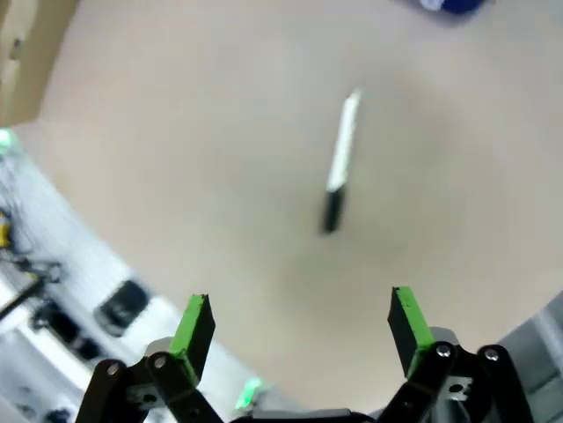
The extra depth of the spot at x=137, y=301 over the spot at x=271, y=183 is 10.9 inches.
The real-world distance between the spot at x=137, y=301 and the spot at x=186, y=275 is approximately 11.3 inches.
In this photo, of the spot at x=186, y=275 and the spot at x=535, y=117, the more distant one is the spot at x=186, y=275.
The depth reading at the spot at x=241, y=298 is 15.6 inches.
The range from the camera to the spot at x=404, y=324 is 4.4 inches.
